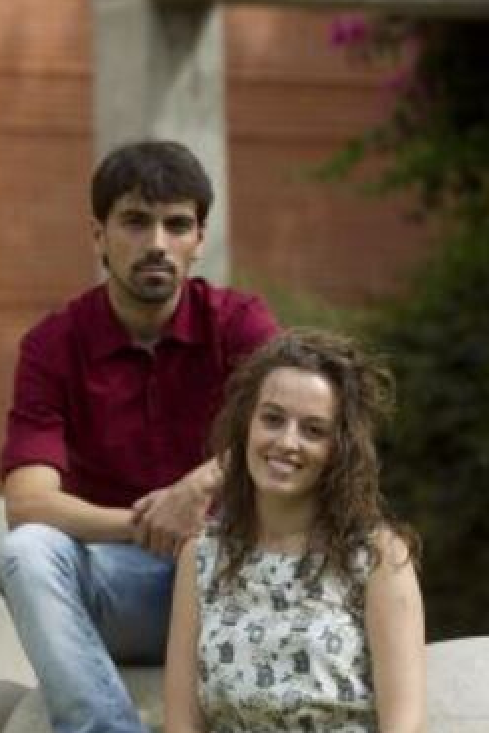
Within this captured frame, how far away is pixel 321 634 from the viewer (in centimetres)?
779

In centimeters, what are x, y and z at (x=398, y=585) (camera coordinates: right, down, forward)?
(31, 44, 782)

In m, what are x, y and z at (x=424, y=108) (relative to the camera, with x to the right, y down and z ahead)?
(0.88, -1.27, 19.03)

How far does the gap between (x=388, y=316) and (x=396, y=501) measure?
1041 mm

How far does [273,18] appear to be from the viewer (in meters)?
23.3

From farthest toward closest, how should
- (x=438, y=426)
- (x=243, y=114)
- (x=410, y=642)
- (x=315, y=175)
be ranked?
(x=243, y=114) > (x=315, y=175) > (x=438, y=426) > (x=410, y=642)

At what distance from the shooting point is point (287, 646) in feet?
25.6

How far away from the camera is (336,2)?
57.6ft

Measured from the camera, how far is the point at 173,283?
863cm

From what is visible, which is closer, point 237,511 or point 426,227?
point 237,511

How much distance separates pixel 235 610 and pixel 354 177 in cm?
1544

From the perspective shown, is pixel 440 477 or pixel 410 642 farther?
pixel 440 477

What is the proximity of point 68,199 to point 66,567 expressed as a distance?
14.1 m

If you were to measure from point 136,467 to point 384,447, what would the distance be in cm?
727

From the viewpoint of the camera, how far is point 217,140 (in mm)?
17103

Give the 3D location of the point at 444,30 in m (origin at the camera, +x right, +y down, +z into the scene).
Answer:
(0.97, -1.63, 18.88)

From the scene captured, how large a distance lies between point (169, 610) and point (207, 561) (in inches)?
27.0

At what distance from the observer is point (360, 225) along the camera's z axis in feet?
77.0

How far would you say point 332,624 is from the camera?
25.6ft

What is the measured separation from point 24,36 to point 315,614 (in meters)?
14.7

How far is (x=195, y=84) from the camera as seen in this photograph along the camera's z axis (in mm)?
17014

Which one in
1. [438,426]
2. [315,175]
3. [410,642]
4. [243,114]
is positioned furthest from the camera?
[243,114]

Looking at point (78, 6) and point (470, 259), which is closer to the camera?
point (470, 259)
